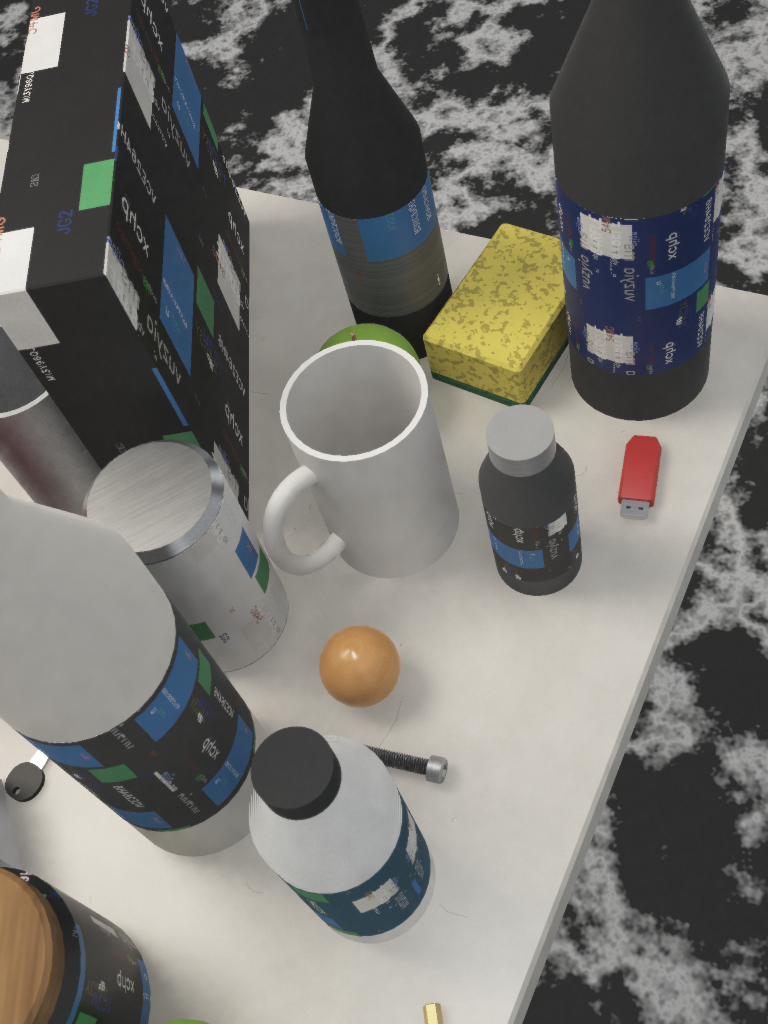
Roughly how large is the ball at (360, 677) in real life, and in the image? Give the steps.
True size ~ 3.9 cm
Edges: (360, 625), (360, 707)
Size in the image = 707 - 625 = 82 px
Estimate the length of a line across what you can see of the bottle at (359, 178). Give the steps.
True size ~ 5.8 cm
Edges: (314, 188), (426, 165)
Size in the image = sqrt((426 - 314)**2 + (188 - 165)**2) = 114 px
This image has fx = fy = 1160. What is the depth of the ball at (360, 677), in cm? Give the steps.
Depth = focal length * true size / size in the image = 1160 * 3.9 / 82 = 55.2 cm
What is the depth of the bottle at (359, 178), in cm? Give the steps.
Depth = focal length * true size / size in the image = 1160 * 5.8 / 114 = 59.0 cm
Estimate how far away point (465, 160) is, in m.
1.716
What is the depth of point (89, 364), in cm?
51.5
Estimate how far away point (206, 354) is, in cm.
61.0
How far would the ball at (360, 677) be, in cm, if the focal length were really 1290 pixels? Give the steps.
Depth = focal length * true size / size in the image = 1290 * 3.9 / 82 = 61.4 cm
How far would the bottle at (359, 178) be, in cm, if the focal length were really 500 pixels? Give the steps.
Depth = focal length * true size / size in the image = 500 * 5.8 / 114 = 25.4 cm
